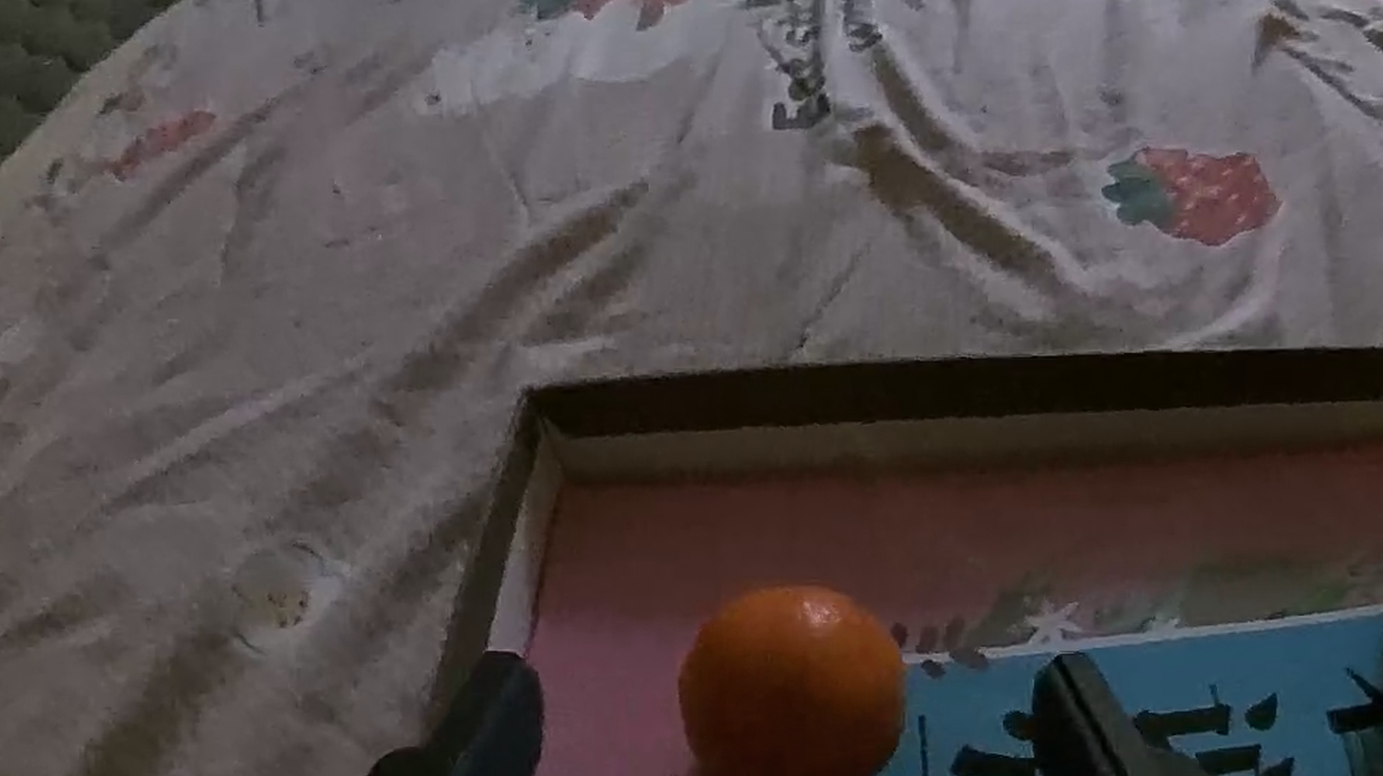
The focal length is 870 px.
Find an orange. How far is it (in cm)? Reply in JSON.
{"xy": [789, 683], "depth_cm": 13.5}
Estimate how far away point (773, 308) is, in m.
0.24
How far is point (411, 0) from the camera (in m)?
0.41
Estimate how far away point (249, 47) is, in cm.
40.4
